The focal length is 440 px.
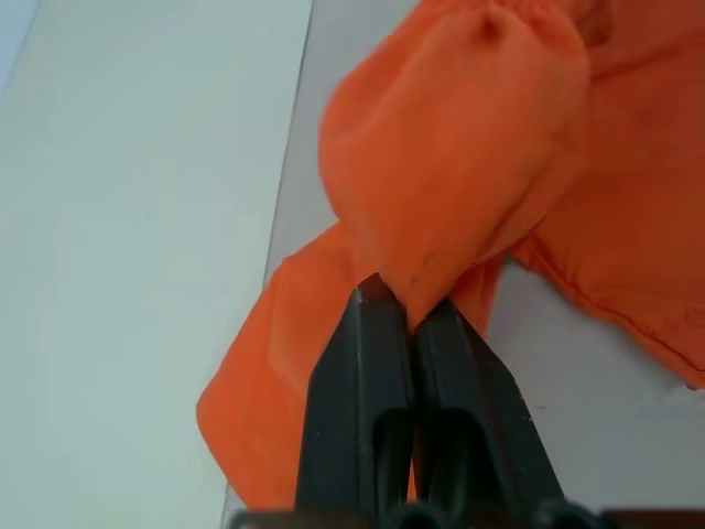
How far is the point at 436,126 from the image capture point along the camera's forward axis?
7.5 centimetres

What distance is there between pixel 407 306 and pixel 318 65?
0.288 meters

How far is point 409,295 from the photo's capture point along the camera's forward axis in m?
0.072

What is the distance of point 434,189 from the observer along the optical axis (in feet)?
0.238

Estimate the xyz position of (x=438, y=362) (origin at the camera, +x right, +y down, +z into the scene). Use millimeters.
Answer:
(13, 14, 65)

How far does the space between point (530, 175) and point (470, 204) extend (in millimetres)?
11

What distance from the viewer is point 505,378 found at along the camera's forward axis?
6.7cm

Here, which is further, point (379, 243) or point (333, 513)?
point (379, 243)

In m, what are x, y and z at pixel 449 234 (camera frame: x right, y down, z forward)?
(0.016, -0.005, 0.071)

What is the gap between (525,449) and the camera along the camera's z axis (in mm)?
60

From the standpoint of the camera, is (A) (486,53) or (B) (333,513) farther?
(A) (486,53)

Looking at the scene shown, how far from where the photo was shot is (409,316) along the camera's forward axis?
0.071 m

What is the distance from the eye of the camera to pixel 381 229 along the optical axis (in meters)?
0.076

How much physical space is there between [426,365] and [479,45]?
56 mm

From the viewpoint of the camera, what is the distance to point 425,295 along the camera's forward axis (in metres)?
0.071

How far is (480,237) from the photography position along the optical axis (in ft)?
0.234

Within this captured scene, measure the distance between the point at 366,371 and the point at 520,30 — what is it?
0.208 ft

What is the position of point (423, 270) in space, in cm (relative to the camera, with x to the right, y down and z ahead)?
(1.2, 0.1, 7.1)
